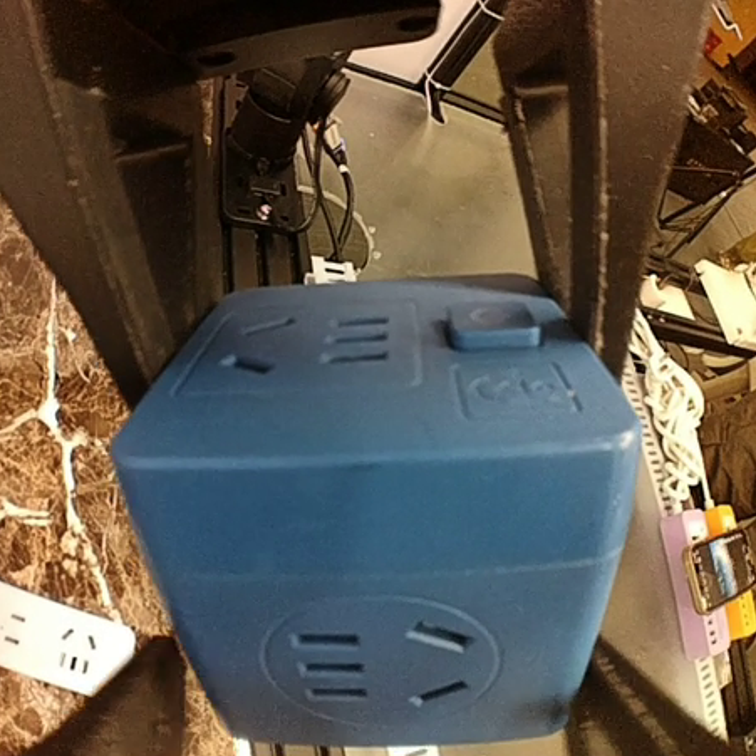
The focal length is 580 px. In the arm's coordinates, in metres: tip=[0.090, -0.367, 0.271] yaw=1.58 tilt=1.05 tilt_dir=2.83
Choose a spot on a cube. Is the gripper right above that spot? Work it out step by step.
Cube: pixel (381, 515)
Spot straight below the gripper: (380, 669)
Gap right in the image ≈ -0.024 m
Gap up in the image ≈ 0.014 m
Image right, in the arm's axes = (cos(yaw), sin(yaw)) = (cos(1.58), sin(1.58)) = (-0.009, 1.000)
Image up, in the arm's axes = (-sin(yaw), cos(yaw)) = (-1.000, -0.009)
Move = gap right × image right + gap up × image up = -0.024 × (-0.009, 1.000) + 0.014 × (-1.000, -0.009) = (-0.014, -0.024) m
Goal = tip + move = (0.090, -0.367) + (-0.014, -0.024) = (0.076, -0.391) m
Length of the move = √((-0.014)² + (-0.024)²) = 0.028 m
Lined up (within 0.02 m)? 0.028 ≥ 0.02, so no
